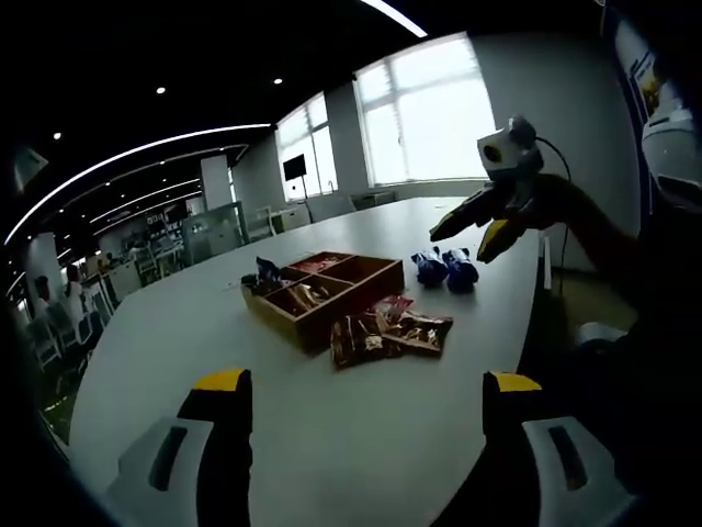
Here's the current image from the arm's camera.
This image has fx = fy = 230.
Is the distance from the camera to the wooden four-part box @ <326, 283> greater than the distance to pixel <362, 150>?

no

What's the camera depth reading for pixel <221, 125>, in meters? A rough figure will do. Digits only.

2.9

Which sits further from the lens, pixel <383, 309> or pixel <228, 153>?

pixel <228, 153>

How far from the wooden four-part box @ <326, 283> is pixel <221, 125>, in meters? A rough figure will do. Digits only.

4.4

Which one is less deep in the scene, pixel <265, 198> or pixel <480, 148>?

pixel <480, 148>

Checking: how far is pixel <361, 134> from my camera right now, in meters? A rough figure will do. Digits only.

2.7

